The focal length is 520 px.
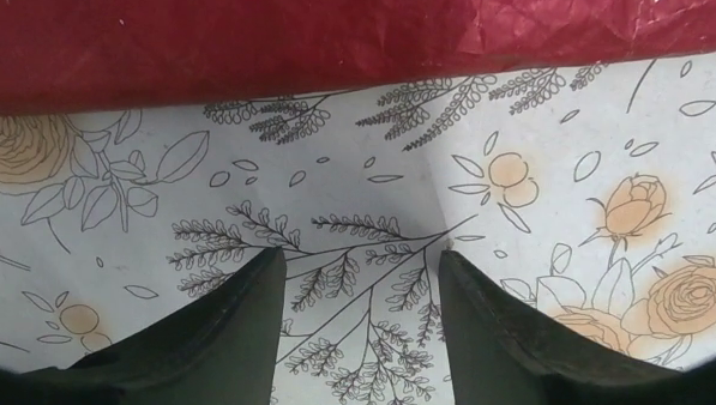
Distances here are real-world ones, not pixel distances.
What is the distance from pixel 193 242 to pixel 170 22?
2.41 inches

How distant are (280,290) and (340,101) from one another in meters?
0.052

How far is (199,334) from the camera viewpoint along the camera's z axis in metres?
0.086

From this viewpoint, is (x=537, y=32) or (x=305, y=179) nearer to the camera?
(x=537, y=32)

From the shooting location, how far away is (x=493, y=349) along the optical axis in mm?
87

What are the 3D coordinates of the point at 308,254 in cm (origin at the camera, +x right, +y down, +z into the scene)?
(-1.4, 1.5, 15.0)

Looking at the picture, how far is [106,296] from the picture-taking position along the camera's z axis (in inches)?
6.28

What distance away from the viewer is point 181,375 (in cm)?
6.8

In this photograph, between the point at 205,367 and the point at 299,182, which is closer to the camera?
the point at 205,367

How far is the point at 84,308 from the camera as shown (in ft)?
0.530

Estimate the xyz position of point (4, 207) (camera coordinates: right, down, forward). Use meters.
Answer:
(-0.100, 0.001, 0.147)

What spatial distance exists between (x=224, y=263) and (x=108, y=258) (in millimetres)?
34

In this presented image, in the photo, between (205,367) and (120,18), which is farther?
(120,18)

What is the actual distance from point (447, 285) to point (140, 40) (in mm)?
98

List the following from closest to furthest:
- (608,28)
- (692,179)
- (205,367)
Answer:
(205,367)
(608,28)
(692,179)

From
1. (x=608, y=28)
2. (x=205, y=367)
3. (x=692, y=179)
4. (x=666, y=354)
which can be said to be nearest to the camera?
(x=205, y=367)

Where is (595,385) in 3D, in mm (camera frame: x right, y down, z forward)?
(23, 18, 50)

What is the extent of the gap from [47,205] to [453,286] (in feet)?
0.375

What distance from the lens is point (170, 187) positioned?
143mm

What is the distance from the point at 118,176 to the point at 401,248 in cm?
8.1

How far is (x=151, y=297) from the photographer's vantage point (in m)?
0.159

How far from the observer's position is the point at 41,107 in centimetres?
13.3

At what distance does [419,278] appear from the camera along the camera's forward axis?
15.3 cm
